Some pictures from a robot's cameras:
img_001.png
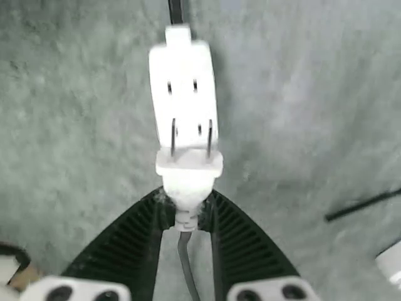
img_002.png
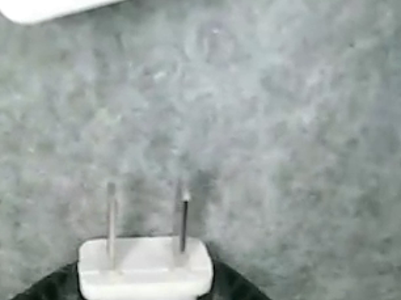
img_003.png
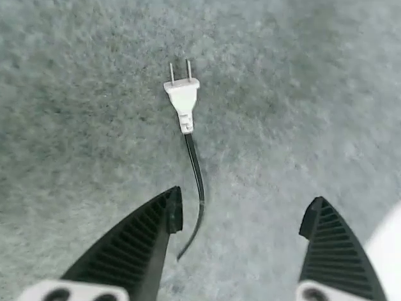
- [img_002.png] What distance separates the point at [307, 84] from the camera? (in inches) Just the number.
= 4
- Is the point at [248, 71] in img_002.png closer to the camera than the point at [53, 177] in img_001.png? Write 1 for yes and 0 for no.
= 1
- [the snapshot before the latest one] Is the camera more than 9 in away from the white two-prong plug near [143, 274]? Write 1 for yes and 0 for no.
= 0
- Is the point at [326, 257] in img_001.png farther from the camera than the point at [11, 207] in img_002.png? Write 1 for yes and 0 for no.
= 1
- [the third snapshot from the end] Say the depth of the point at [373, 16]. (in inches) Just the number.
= 5
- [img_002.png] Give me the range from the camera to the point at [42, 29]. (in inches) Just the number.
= 4
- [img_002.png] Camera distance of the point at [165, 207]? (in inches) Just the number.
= 4
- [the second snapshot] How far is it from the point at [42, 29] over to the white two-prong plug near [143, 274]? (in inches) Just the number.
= 2
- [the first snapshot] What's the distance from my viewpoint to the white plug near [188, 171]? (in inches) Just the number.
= 5
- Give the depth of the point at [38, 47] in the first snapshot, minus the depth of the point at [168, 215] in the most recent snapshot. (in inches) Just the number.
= 1
